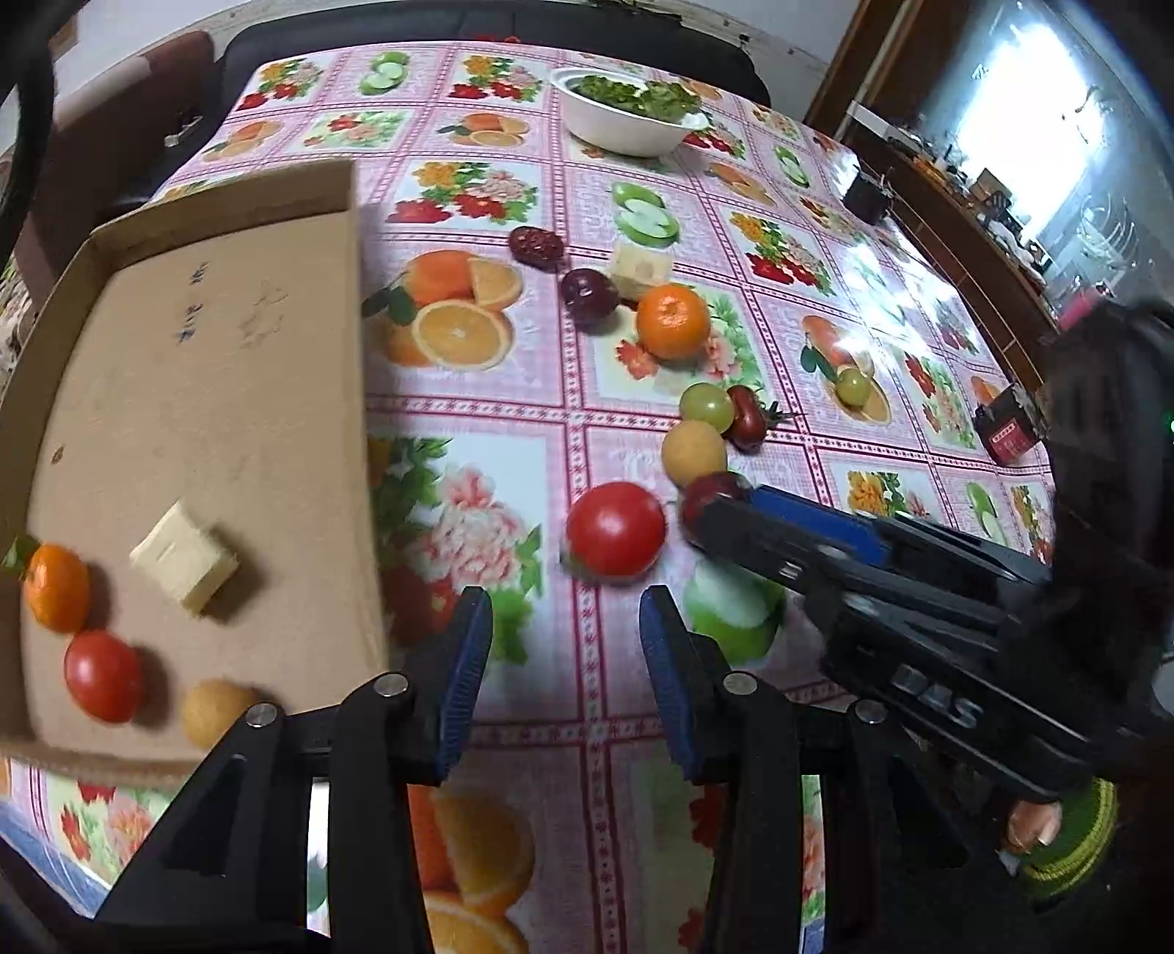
**Moving sideways at a steady speed, the cardboard tray at (x=221, y=382) would exit the picture slowest by heading which way, right or left?**
right

**With y measured downward from the top of the image, whose center has the higher y number, the dark red fruit at (x=536, y=244) or the red tomato at (x=615, y=527)?**
the red tomato

**If this image were a map with north pointing down, which of the red tomato at (x=615, y=527) or the pale cube at (x=643, y=266) would lie further north?**
the red tomato

**Flicking between left and right images of a stereo camera here, which would appear to jump less: the red tomato at (x=615, y=527) or the dark red fruit at (x=536, y=244)?**
the dark red fruit

